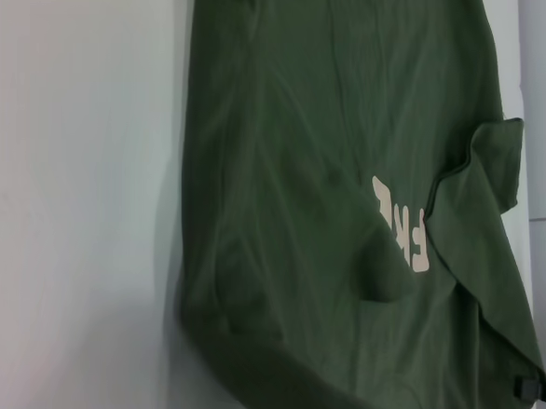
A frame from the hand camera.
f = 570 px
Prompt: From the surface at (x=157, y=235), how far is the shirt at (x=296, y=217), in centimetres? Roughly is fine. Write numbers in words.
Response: Eight centimetres

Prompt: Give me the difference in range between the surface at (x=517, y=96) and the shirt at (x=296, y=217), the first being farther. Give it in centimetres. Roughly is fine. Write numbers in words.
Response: Fifty-nine centimetres

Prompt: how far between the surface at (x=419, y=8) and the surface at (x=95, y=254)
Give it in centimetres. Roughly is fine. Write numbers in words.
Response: Thirty-six centimetres

